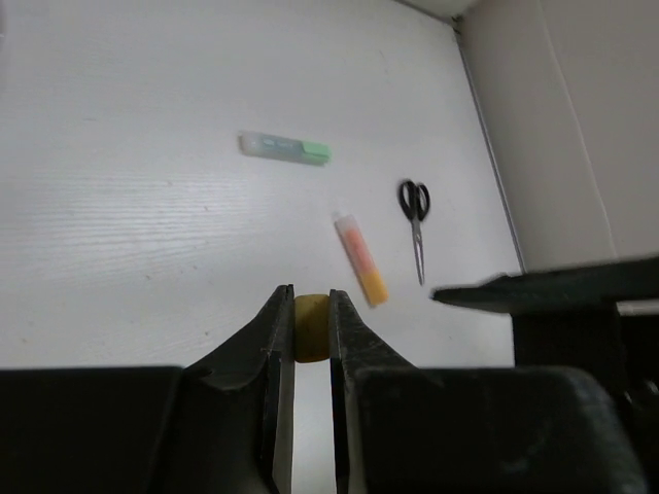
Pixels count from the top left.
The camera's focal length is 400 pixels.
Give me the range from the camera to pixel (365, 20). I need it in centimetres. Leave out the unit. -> 64.0
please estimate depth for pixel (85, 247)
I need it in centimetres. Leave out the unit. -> 32.8
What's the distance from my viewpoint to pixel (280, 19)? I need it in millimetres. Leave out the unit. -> 523
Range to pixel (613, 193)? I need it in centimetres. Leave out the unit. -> 71.3
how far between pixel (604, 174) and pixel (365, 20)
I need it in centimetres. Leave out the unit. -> 50.2
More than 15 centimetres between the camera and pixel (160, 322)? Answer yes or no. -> yes
